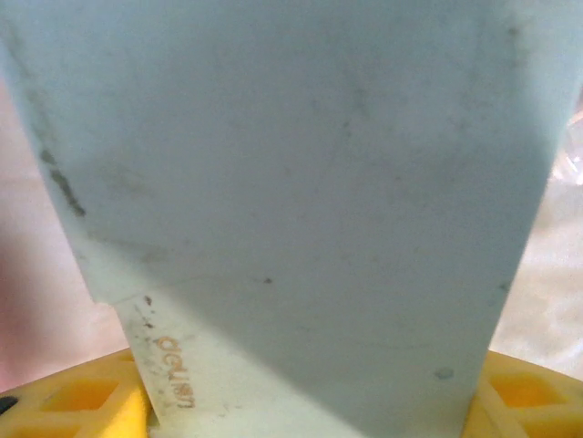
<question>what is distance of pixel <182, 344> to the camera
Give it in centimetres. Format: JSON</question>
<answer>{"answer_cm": 6.6}</answer>
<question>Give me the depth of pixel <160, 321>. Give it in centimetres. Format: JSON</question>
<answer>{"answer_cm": 6.4}</answer>
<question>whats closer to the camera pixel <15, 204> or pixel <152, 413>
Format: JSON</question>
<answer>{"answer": "pixel <152, 413>"}</answer>
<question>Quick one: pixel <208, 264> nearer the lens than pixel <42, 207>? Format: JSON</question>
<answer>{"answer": true}</answer>
